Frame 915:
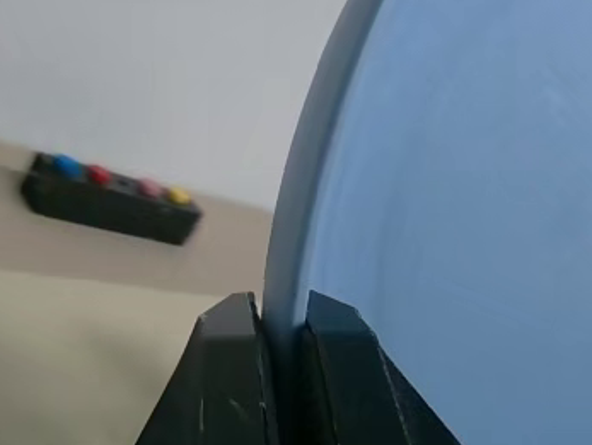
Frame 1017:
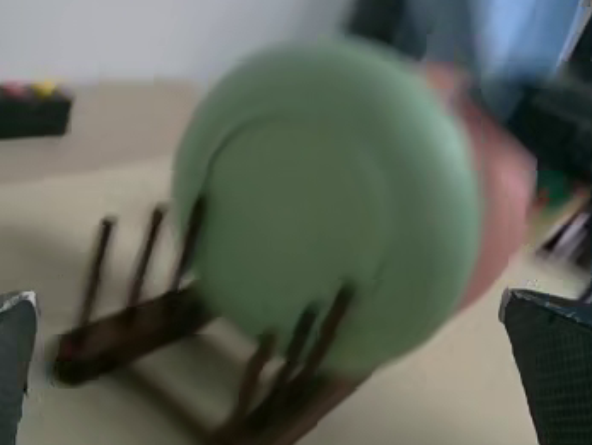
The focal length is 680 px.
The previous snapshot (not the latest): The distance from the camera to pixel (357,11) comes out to 9.1 centimetres.
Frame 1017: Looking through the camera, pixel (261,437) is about 31.5 centimetres away.
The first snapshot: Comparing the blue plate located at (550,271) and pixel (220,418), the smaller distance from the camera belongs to pixel (220,418).
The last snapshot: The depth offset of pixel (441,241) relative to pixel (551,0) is -10.2 centimetres.
